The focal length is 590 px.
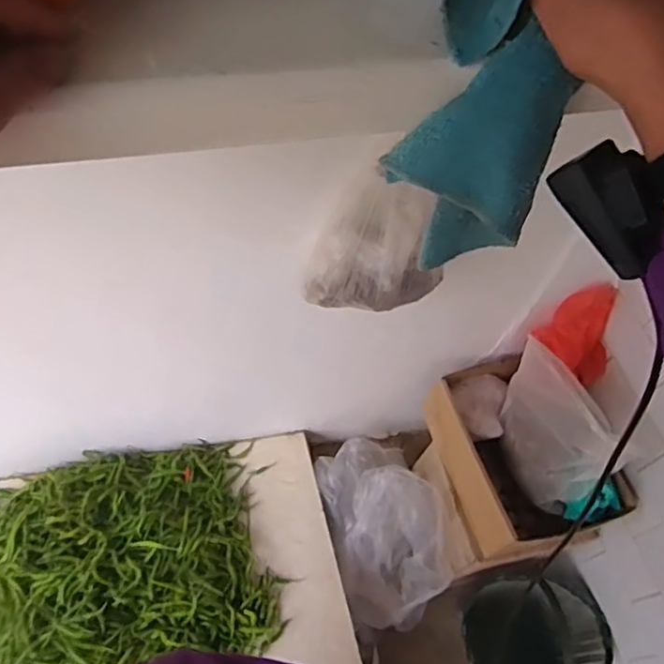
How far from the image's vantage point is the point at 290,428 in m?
1.40

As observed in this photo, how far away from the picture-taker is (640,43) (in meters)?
0.30

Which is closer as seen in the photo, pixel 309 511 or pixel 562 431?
pixel 562 431

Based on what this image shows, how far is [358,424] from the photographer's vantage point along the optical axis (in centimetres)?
143.9

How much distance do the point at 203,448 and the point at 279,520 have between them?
9.56 inches

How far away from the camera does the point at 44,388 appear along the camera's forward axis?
119.9 cm

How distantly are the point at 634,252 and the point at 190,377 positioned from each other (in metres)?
1.08

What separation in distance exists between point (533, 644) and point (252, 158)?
3.847 ft

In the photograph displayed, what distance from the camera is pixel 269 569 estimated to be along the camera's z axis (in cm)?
123.0

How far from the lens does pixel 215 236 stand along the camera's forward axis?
115.5 cm

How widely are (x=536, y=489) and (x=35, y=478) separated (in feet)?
3.50

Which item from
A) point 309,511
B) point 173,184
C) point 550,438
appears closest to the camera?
point 173,184

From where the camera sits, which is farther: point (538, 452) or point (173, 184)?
point (538, 452)

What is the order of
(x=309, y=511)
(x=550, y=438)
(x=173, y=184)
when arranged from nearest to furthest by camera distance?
(x=173, y=184) < (x=550, y=438) < (x=309, y=511)

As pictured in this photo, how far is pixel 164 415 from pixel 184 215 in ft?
1.51

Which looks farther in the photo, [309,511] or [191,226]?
[309,511]

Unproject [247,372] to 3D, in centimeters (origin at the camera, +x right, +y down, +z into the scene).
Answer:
(-19.6, 9.2, 130.7)

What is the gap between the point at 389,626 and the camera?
4.432ft

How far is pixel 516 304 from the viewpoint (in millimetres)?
1225

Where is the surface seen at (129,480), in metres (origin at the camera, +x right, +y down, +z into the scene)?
(-0.441, 0.321, 1.234)

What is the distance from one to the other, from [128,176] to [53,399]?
51.1 cm

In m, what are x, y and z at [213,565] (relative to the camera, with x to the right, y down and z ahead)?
(-0.247, 0.475, 1.179)

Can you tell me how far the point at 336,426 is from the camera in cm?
142.9
